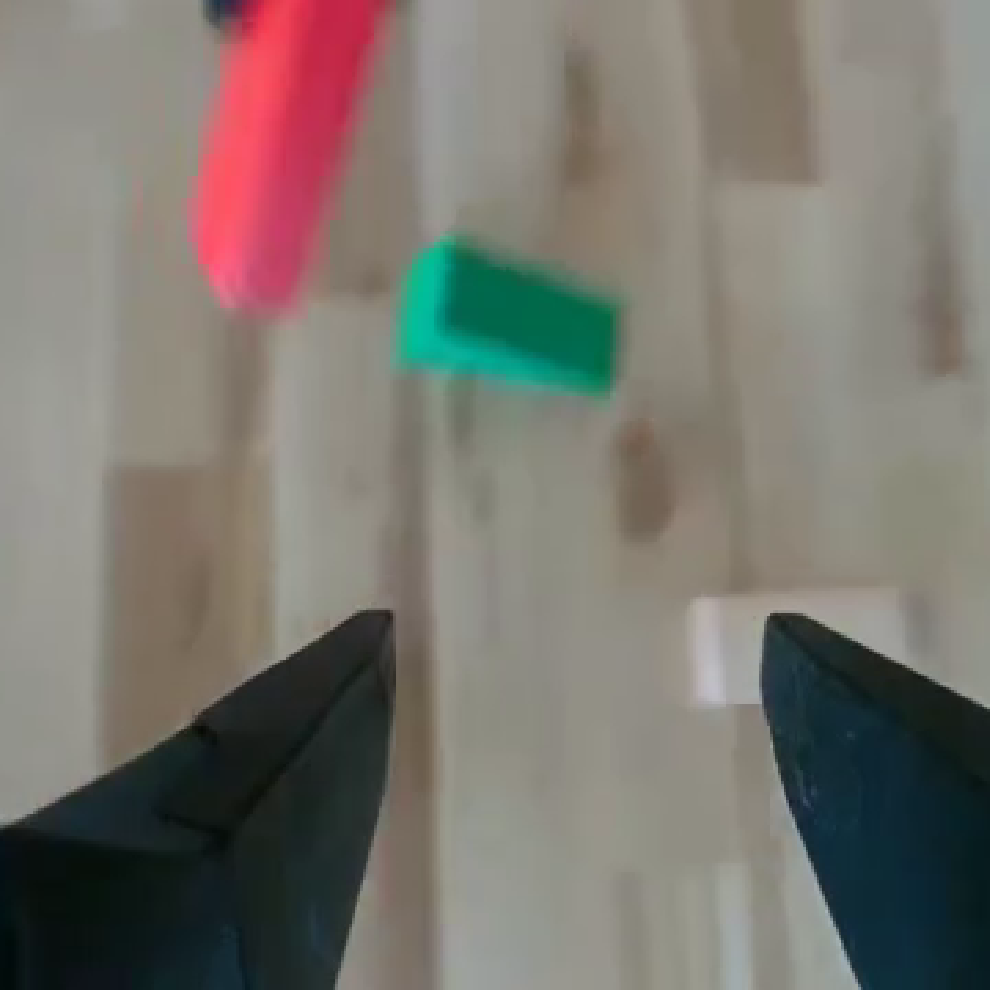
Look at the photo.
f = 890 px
Query: Moving the red block located at (301,53) horizontally to reach the plain wood block located at (864,614): right or left?
Options: left | right
Result: right
Query: To get to the plain wood block located at (864,614), does the red block located at (301,53) need to travel up or down in the frame?
Options: down | up
Result: down
Query: In relation to the green block located at (501,320), is the plain wood block located at (864,614) right or left in the image?
Options: left | right
Result: right
Query: In the image, does the red block located at (301,53) appear up or down from the green block located at (501,320)?
Options: down | up
Result: up
Query: compared to the plain wood block located at (864,614), is the red block located at (301,53) farther from or closer to the camera?
Options: farther | closer
Result: closer
